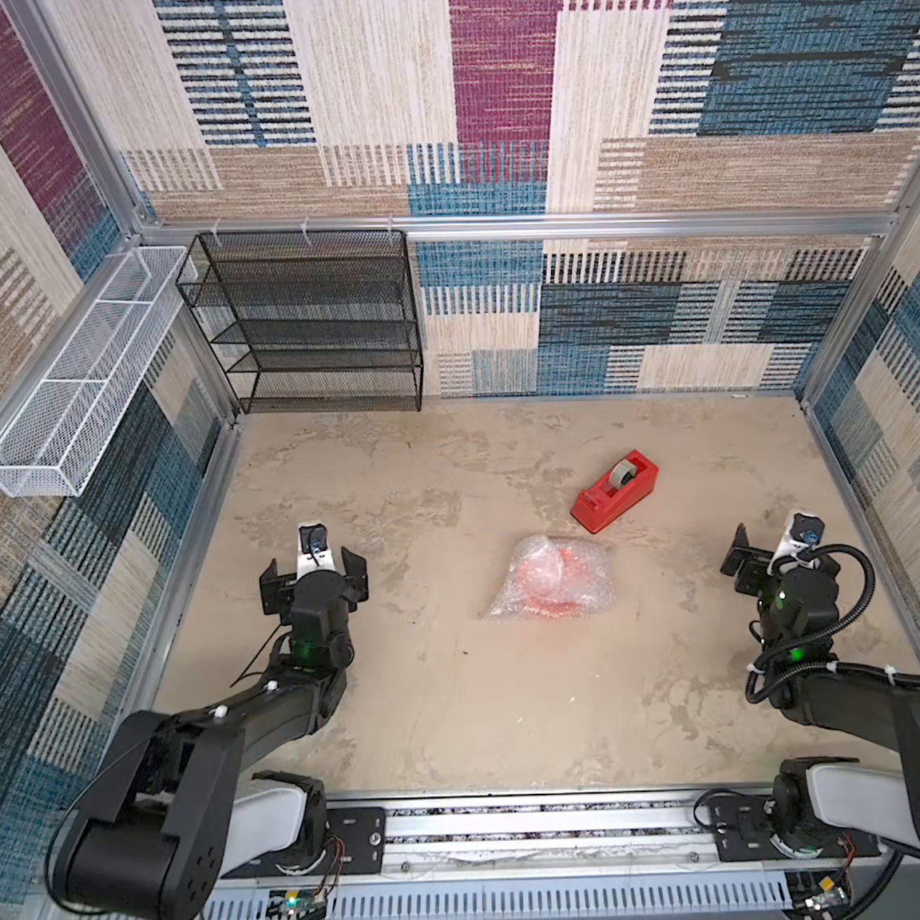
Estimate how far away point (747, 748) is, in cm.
81.6
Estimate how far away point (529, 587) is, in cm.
89.9
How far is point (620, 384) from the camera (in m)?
1.26
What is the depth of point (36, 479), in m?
0.69
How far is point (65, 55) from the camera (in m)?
0.77
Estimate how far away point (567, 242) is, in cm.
101.2
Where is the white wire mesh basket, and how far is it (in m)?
(59, 438), 0.721 m
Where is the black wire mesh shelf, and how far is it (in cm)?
(305, 322), 111.8 cm
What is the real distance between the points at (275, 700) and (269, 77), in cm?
76.7
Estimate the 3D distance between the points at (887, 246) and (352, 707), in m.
1.09
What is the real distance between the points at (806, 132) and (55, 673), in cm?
126.0
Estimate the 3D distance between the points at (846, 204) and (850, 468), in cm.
47.1
